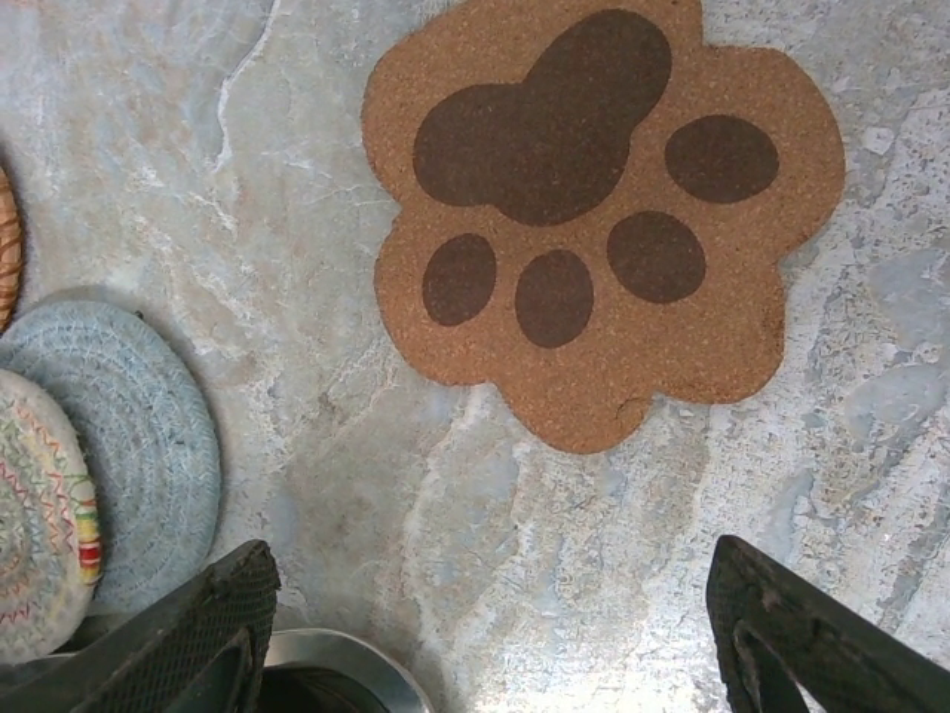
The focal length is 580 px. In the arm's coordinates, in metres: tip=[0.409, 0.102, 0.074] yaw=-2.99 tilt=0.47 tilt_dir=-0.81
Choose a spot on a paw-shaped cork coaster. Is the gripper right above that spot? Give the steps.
Paw-shaped cork coaster: pixel (594, 223)
Where the gripper would land: (559, 468)
Error right in the picture ≈ 0.010 m
Error up in the picture ≈ 0.064 m
Picture right, in the arm's axes = (cos(yaw), sin(yaw)) = (cos(-2.99), sin(-2.99)) = (-0.989, -0.151)
Picture up, in the arm's axes = (-sin(yaw), cos(yaw)) = (0.151, -0.989)
Move = error right * picture right + error up * picture up = 0.010 * (-0.989, -0.151) + 0.064 * (0.151, -0.989) = (0.000, -0.065) m
Goal = tip + move = (0.409, 0.102) + (0.000, -0.065) = (0.409, 0.037) m
Distance to move = sqrt(0.000^2 + (-0.065)^2) = 0.065 m
Lined up (within 0.02 m)? 0.065 >= 0.02, so no
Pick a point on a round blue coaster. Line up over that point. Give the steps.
Round blue coaster: pixel (125, 446)
Where the gripper would land: (559, 468)
Error right in the picture ≈ -0.150 m
Error up in the picture ≈ -0.002 m
Picture right, in the arm's axes = (cos(yaw), sin(yaw)) = (cos(-2.99), sin(-2.99)) = (-0.989, -0.151)
Picture up, in the arm's axes = (-sin(yaw), cos(yaw)) = (0.151, -0.989)
Move = error right * picture right + error up * picture up = -0.150 * (-0.989, -0.151) + (-0.002) * (0.151, -0.989) = (0.148, 0.025) m
Goal = tip + move = (0.409, 0.102) + (0.148, 0.025) = (0.557, 0.127) m
Distance to move = sqrt(0.148^2 + 0.025^2) = 0.150 m
Lined up before moving (within 0.02 m)? 0.150 >= 0.02, so no
